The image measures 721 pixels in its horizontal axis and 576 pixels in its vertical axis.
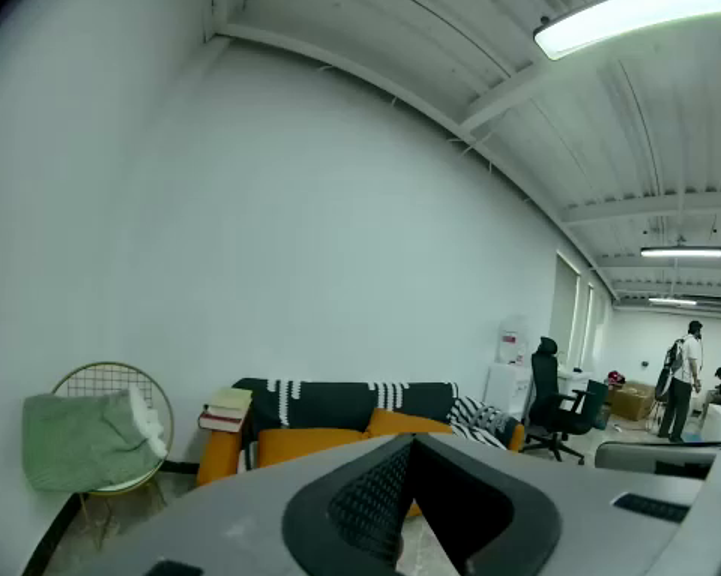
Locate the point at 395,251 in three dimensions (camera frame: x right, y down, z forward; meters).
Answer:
(0.230, -0.250, 1.512)

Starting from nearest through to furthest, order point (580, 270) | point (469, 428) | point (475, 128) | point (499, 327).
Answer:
point (469, 428), point (475, 128), point (499, 327), point (580, 270)

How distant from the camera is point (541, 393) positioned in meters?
1.50

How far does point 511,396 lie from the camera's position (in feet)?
4.83

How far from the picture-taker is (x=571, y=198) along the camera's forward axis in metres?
1.97

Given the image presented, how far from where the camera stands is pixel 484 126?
5.178 feet

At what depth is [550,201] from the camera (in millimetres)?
2088

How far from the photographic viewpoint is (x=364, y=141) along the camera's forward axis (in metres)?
1.48

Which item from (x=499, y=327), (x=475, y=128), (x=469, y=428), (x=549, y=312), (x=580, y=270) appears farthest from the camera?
(x=580, y=270)

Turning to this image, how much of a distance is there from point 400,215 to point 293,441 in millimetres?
1467

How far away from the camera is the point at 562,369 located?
200.2cm

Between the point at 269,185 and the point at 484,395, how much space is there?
232.1 cm

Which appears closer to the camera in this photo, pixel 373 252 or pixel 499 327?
pixel 373 252

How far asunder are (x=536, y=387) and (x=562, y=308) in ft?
6.35

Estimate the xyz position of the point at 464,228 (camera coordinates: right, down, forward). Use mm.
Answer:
(846, -519, 1752)

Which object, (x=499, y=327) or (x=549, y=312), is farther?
(x=549, y=312)

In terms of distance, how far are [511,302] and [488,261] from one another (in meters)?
0.52

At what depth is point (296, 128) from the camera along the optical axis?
4.372ft

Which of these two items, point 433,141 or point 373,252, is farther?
point 433,141

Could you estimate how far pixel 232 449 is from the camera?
705 mm

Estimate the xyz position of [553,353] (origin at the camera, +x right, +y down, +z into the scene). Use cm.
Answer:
(193.5, 61.8, 170.7)

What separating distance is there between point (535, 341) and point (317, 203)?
2.27 metres

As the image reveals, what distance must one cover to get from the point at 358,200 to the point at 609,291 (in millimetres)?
5822
